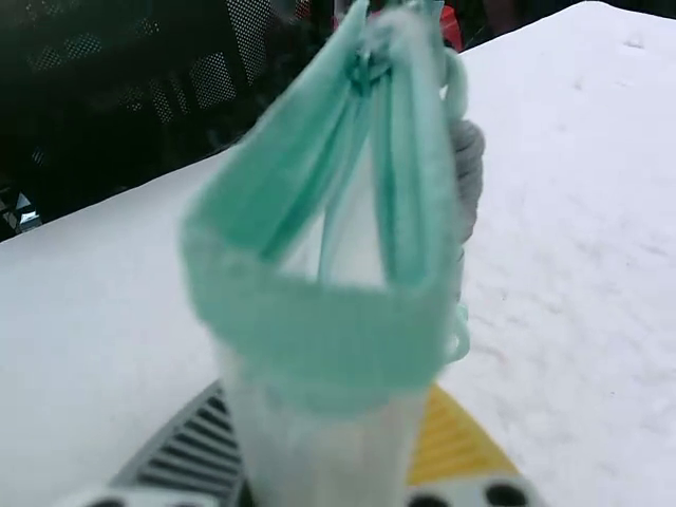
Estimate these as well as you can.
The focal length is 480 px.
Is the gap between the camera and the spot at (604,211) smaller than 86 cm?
Yes
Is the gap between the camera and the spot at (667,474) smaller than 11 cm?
No
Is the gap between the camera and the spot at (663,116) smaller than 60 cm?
Yes
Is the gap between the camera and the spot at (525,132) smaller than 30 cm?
No
